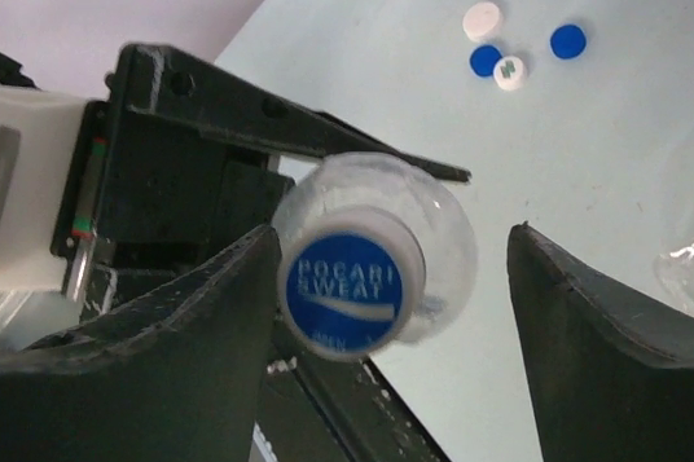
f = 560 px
Q: Measuring each object's horizontal distance from the right edge of the image, which is closer, the blue cap at pixel column 566, row 40 or the white cap at pixel column 354, row 262?
(A) the white cap (B) the blue cap
A: B
Q: Suppose an object were set at the exact midpoint of the bottle at pixel column 372, row 225 and the blue cap at pixel column 566, row 40. Would it show up right of the bottle at pixel column 372, row 225 in the image?
(A) yes (B) no
A: A
Q: If the true camera distance of the bottle at pixel column 372, row 225 were mistakenly recorded as the distance of the blue cap at pixel column 566, row 40, would the recorded value for the blue cap at pixel column 566, row 40 be too high or too low?
(A) too high (B) too low
A: B
